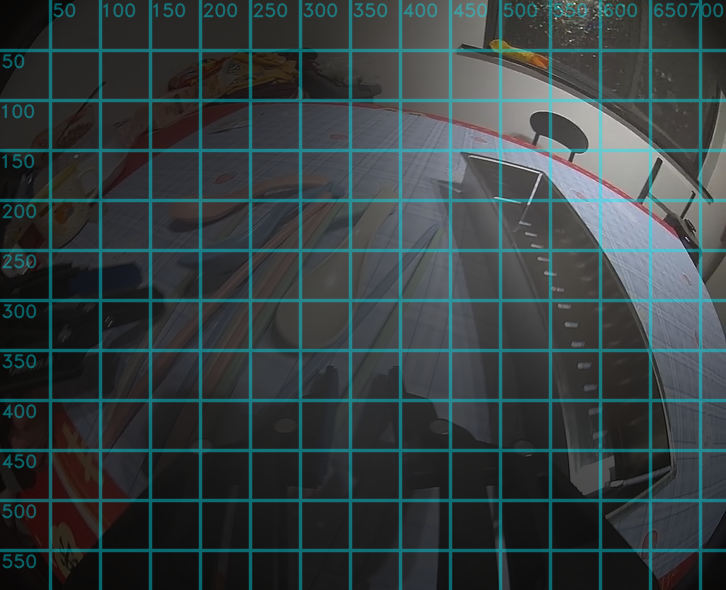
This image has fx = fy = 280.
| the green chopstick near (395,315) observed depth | 159 mm |
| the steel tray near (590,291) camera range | 159 mm |
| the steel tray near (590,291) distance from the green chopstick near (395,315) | 155 mm |
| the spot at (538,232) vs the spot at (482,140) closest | The spot at (538,232) |
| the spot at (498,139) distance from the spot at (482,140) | 54 mm |
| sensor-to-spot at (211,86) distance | 532 mm |
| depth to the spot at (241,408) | 122 mm |
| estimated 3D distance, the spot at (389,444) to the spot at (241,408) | 73 mm |
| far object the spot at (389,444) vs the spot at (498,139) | The spot at (498,139) |
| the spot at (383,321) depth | 156 mm |
